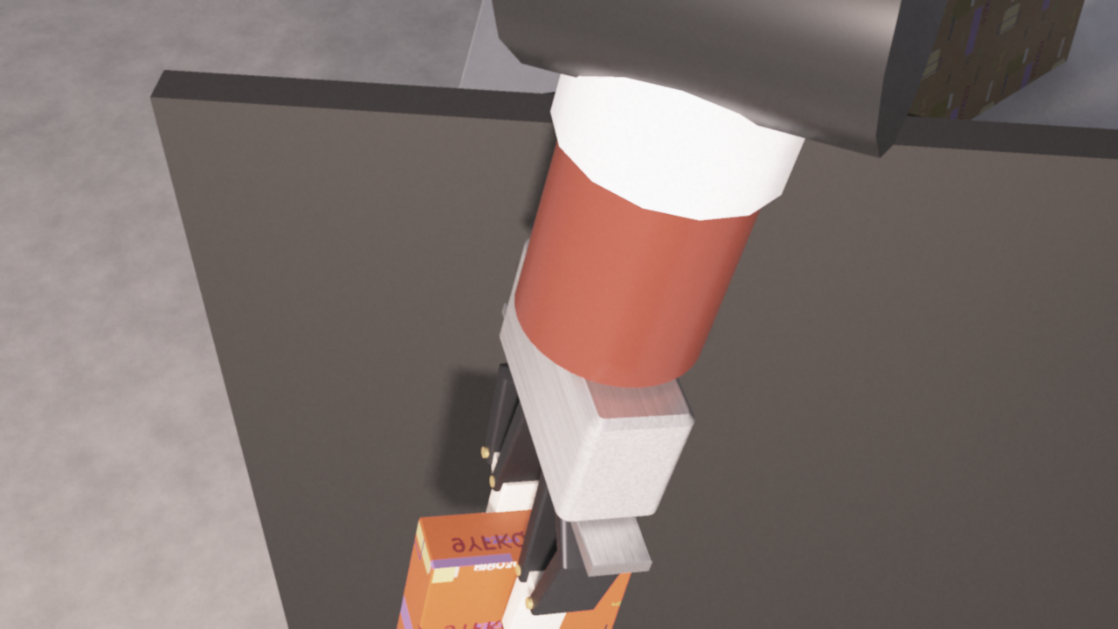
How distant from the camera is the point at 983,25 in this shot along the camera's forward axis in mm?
1219

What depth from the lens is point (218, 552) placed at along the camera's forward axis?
5.739 feet

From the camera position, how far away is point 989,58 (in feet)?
4.13

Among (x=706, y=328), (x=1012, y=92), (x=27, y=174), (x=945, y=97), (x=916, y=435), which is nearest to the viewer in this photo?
(x=706, y=328)

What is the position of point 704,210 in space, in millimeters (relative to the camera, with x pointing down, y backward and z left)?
(-29, -405, -41)

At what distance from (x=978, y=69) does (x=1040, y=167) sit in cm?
70.9

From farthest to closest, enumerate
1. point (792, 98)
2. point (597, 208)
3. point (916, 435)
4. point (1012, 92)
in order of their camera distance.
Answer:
point (1012, 92)
point (916, 435)
point (597, 208)
point (792, 98)

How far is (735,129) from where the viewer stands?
1.267 feet

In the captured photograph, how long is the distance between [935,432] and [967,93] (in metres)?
0.64

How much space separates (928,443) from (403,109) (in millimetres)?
312

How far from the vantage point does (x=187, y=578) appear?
1.72 metres

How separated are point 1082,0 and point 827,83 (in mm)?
1078

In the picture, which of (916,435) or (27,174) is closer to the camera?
(916,435)

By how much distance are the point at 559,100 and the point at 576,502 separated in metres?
0.14

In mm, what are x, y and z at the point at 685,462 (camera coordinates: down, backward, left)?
(77, -749, -66)

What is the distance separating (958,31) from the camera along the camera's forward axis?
1.20 m

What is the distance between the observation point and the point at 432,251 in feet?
2.17

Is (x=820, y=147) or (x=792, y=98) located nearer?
(x=792, y=98)

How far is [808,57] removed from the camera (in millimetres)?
345

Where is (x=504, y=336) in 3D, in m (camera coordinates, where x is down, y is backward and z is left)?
(0.008, -0.534, 0.020)

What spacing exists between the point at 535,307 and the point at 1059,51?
1.04 metres

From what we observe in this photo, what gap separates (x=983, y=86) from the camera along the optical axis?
1.28 meters

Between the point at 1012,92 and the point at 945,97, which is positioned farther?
the point at 1012,92
